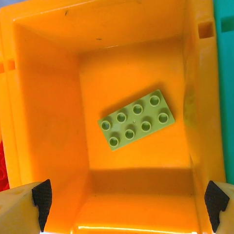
- distance from camera to the lime brick @ (136,119) (millimetres)? Just the number.
= 172
- Estimate the distance between the camera and pixel (125,22). I need it in millimetres. Just the number.
= 128
- Tell me the distance from the camera to pixel (146,86). I need it in millimetres. Just the number.
= 172
- Is pixel (198,32) more remote from the camera than pixel (2,117)?
= nope
- Depth to pixel (53,190), please. I need it in millimetres. Just the number.
= 140
